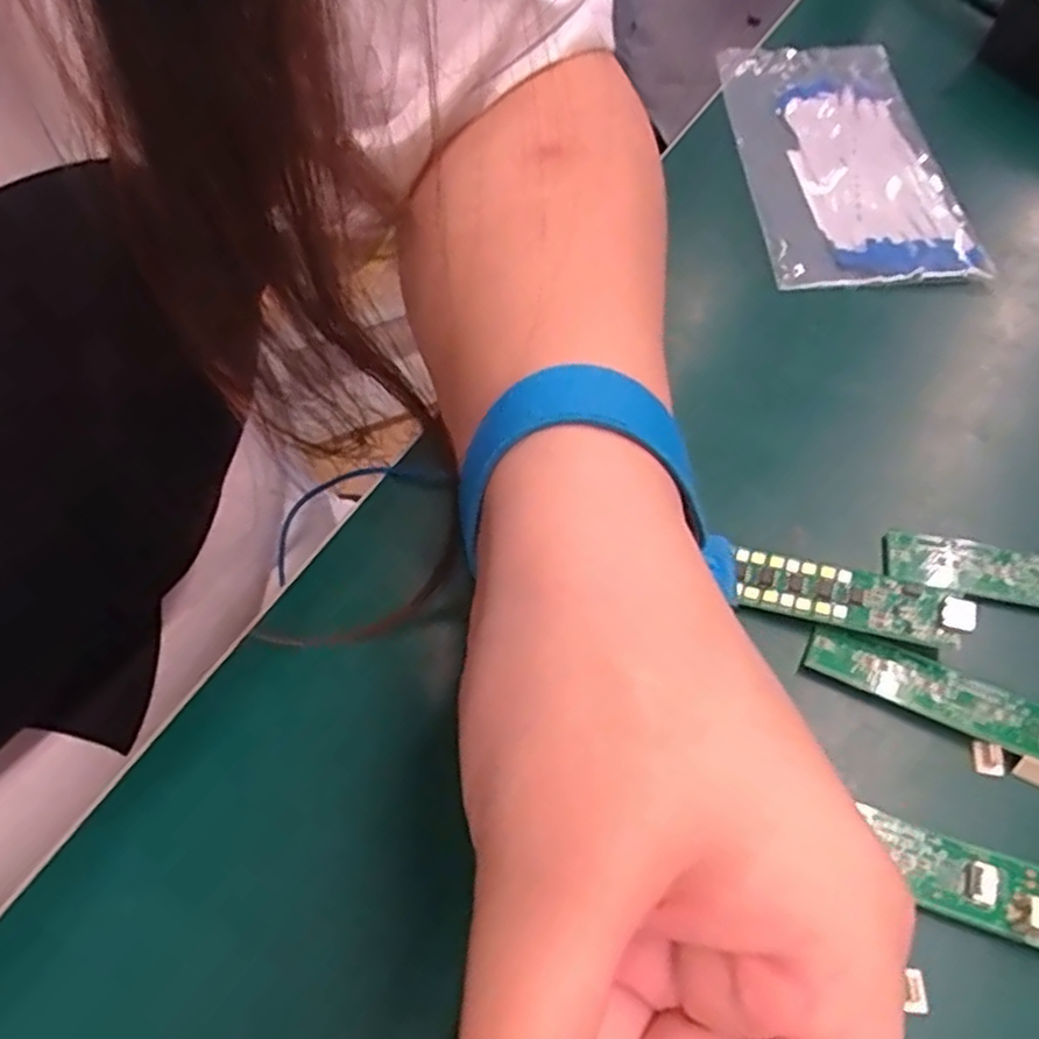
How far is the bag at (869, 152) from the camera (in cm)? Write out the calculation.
Opposite edges: (719, 54), (992, 275)
Real size ~ 15.0 cm
Size in the image = sqrt((992 - 719)**2 + (275 - 54)**2) = 351 px
Focal length ~ 790 px
Depth = focal length * real size / size in the image = 790 * 15.0 / 351 = 33.8 cm
